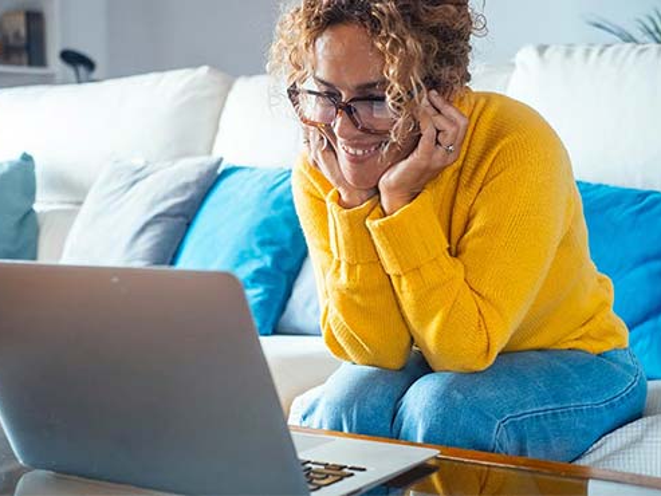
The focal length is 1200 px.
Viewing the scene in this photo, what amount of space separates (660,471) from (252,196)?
115cm

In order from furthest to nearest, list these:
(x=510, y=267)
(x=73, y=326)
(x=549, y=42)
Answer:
1. (x=549, y=42)
2. (x=510, y=267)
3. (x=73, y=326)

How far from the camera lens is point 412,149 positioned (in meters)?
1.43

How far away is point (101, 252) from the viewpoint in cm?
258

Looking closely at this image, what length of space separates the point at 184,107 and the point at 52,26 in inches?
81.5

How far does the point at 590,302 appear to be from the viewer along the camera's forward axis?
60.6 inches

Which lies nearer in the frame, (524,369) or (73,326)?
(73,326)

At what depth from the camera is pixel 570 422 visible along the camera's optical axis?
1431 millimetres

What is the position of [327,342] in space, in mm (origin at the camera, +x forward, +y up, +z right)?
(1539, -121, -4)

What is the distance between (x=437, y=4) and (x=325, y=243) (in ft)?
1.08

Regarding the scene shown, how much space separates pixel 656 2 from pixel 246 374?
309 centimetres

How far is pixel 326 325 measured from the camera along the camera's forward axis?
5.05 feet

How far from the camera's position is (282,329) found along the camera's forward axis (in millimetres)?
2329

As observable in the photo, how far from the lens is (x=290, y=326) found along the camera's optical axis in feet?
7.59

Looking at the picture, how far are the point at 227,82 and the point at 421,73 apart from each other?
4.99 feet

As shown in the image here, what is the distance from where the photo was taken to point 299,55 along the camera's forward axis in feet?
4.79

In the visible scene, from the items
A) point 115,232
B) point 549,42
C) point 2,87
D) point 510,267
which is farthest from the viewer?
point 2,87

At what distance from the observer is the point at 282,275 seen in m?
2.31

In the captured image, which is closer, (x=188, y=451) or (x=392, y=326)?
(x=188, y=451)

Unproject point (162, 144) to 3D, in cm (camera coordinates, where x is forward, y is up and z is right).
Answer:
(283, 25, -40)

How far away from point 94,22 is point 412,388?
3.78 metres

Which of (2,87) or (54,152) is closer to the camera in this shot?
(54,152)

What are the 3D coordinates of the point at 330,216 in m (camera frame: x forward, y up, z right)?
(1.46, 0.04, 0.00)
